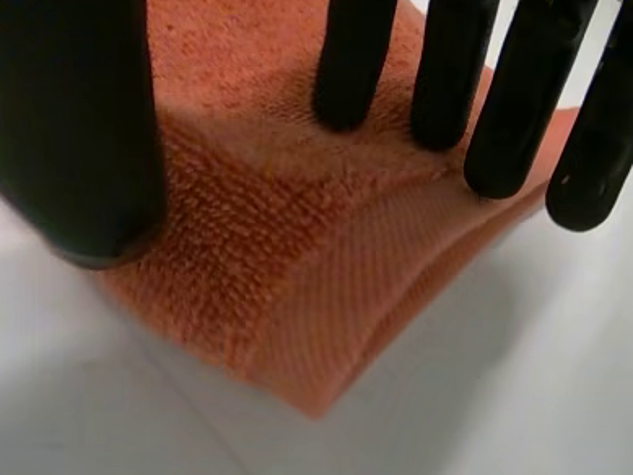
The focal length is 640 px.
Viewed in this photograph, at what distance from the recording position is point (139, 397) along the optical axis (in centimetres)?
11.6

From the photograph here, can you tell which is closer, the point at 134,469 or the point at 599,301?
the point at 134,469

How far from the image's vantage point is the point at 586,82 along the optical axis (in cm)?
33.3

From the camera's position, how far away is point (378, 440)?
0.129 m

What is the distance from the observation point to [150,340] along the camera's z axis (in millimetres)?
124

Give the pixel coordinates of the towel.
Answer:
[296,251]

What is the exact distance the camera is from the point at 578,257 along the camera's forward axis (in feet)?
0.676

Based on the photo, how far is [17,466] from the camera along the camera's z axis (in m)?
0.101

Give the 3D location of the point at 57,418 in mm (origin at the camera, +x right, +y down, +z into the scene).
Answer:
(-42, 30, 108)

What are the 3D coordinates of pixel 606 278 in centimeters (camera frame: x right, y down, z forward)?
(9.6, 1.4, 20.5)

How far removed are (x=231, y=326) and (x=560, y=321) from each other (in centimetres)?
10.3

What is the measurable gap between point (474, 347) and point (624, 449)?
4.6 centimetres

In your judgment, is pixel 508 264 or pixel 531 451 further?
pixel 508 264

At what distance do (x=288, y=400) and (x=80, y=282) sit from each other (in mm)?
46

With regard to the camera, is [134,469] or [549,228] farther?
[549,228]

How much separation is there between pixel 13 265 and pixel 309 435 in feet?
0.211

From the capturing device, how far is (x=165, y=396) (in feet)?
0.386

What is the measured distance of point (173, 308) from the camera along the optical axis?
4.87 inches
